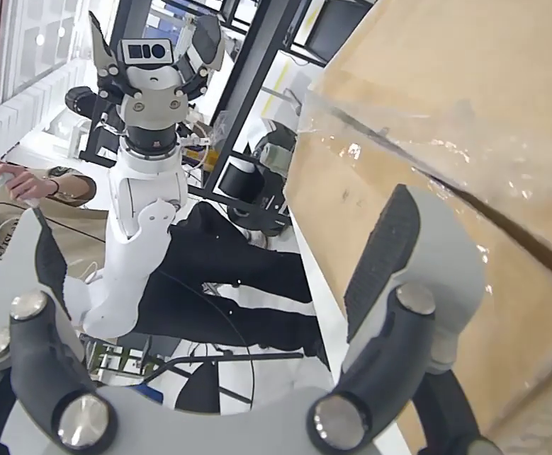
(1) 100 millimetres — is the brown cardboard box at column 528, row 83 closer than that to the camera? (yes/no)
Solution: no
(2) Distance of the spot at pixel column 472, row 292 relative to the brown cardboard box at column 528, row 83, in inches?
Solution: I get 5.6 inches.
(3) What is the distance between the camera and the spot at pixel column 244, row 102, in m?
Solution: I'd estimate 0.773 metres.
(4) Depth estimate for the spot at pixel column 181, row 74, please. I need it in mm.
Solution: That's 337 millimetres.
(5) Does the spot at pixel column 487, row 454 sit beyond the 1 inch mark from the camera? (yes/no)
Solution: yes
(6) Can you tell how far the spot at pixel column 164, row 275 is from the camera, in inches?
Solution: Estimated at 40.7 inches.
